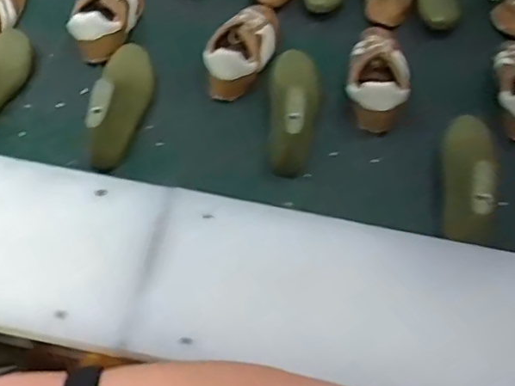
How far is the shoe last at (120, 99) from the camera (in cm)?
83.6
